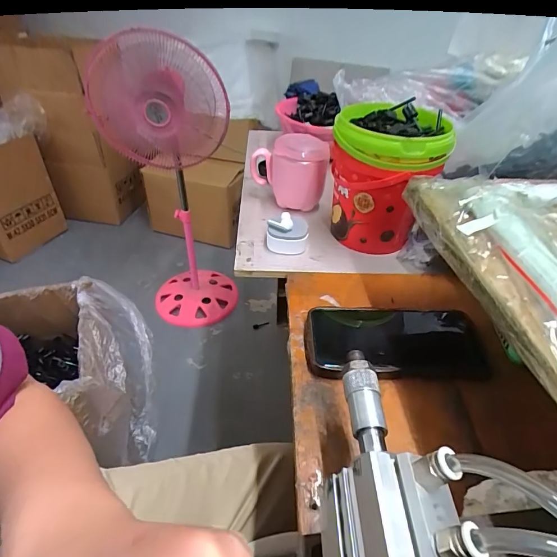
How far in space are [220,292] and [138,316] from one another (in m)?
0.562

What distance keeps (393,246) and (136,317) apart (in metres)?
0.621

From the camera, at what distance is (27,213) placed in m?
1.609

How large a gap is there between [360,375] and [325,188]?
1.143 feet

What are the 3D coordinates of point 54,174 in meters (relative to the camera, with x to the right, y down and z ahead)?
(-1.028, -0.475, 1.709)

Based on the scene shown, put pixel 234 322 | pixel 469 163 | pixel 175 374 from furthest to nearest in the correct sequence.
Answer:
pixel 234 322, pixel 175 374, pixel 469 163

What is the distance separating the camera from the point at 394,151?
1.259 ft

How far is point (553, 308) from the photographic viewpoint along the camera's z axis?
0.664 ft

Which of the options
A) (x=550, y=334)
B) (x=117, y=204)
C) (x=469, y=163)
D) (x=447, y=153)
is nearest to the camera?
(x=550, y=334)

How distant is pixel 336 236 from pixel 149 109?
670mm

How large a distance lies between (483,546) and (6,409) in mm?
284

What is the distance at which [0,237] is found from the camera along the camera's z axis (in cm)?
153.8

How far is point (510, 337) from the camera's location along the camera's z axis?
0.212m

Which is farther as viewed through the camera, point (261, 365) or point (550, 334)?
point (261, 365)

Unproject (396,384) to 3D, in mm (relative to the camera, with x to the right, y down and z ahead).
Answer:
(105, 95, 332)

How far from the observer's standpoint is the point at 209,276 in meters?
1.469

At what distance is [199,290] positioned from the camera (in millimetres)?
1403

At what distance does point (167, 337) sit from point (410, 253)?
98.6 cm

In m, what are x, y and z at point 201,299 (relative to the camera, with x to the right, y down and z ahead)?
(-0.282, 0.078, 1.373)

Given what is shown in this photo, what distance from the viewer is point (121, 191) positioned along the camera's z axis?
5.920 feet

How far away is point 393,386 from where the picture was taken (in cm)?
33.2

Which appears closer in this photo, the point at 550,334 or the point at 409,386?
the point at 550,334

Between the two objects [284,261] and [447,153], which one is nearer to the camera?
[447,153]
